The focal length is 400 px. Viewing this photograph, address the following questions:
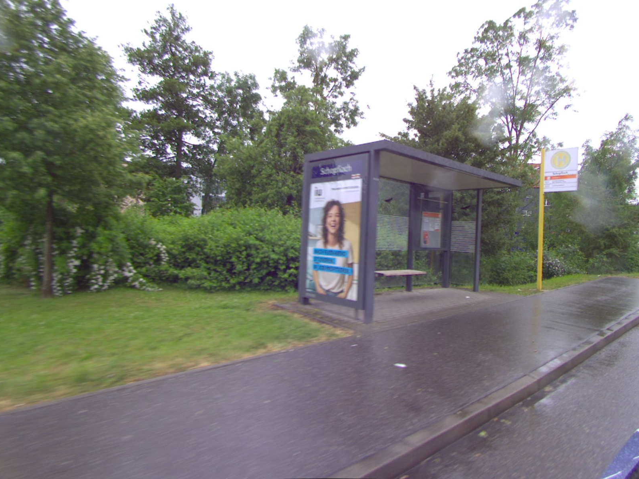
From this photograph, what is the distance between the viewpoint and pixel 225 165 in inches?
706

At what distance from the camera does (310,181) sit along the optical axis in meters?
6.61

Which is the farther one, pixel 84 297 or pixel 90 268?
pixel 90 268

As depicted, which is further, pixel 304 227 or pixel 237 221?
pixel 237 221

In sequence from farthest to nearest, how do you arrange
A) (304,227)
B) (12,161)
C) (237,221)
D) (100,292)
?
(237,221)
(100,292)
(12,161)
(304,227)

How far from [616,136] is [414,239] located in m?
16.7

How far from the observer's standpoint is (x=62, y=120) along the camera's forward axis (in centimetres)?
775

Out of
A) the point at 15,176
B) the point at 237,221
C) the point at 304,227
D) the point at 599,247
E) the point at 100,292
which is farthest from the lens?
the point at 599,247

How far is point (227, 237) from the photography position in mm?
10401

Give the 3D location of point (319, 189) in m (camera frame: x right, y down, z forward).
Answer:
(0.00, -0.79, 6.42)

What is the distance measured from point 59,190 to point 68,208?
26.3 inches

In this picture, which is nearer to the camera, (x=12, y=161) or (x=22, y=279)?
(x=12, y=161)

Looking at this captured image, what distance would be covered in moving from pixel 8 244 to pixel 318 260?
801 cm

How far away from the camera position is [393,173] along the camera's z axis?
7.65m

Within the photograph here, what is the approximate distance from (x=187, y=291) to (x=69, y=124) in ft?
14.6

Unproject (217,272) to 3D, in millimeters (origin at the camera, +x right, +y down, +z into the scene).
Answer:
(-2727, 850, 10731)

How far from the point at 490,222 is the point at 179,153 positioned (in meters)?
21.6

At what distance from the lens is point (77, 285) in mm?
10066

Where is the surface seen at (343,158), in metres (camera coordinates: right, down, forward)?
(0.36, -1.19, 6.01)

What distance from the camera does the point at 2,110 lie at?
743 cm

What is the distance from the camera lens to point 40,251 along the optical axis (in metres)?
9.41

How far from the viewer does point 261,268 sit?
10548mm

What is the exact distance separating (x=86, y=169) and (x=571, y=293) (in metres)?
10.9
